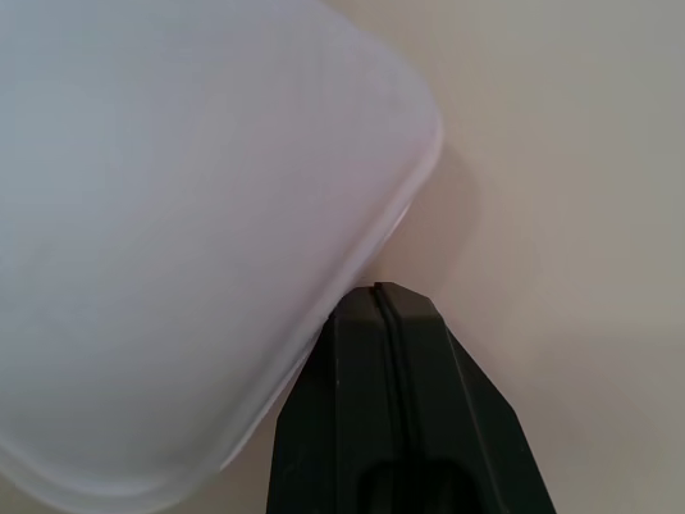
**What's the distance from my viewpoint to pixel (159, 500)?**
7.5 cm

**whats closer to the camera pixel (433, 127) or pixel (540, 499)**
pixel (540, 499)

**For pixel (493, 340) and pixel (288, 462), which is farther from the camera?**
pixel (493, 340)

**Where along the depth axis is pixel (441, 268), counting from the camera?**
9.6 cm

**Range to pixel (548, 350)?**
10.0 cm

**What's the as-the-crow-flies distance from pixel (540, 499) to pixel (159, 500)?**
5.4 cm

